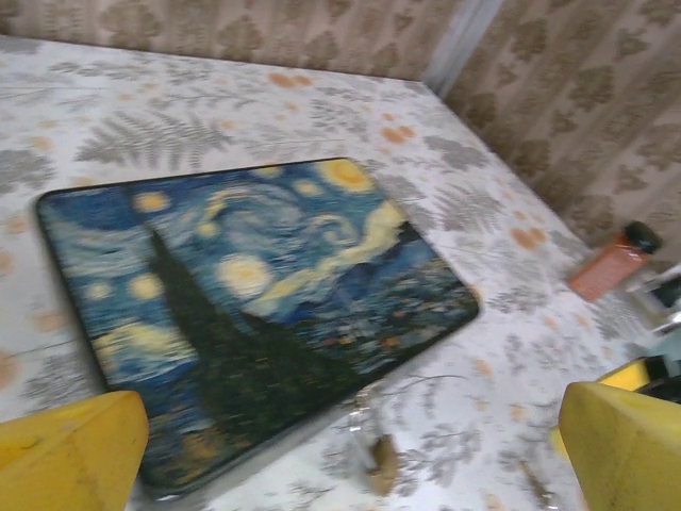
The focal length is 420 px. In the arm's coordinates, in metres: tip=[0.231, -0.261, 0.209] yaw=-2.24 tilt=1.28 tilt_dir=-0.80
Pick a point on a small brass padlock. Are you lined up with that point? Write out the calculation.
Small brass padlock: at (377, 455)
Where the gripper would land, going straight down: below the image
Offset right in the image ~ 0.091 m
Offset up in the image ~ 0.059 m
Image right, in the arm's axes = (cos(yaw), sin(yaw)) = (cos(-2.24), sin(-2.24)) = (-0.620, -0.784)
Image up, in the arm's axes = (-sin(yaw), cos(yaw)) = (0.784, -0.620)
Move = offset right * image right + offset up * image up = 0.091 * (-0.620, -0.784) + 0.059 * (0.784, -0.620) = (-0.010, -0.108) m
Goal = tip + move = (0.231, -0.261) + (-0.010, -0.108) = (0.221, -0.369) m
Distance to move = sqrt((-0.010)**2 + (-0.108)**2) = 0.108 m
Lined up (within 0.02 m)? 0.108 >= 0.02, so no
